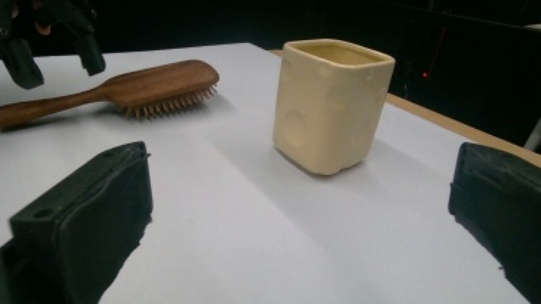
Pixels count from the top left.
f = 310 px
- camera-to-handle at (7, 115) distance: 30.6cm
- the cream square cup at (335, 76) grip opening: 9.7cm
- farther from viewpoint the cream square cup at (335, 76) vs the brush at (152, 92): the brush
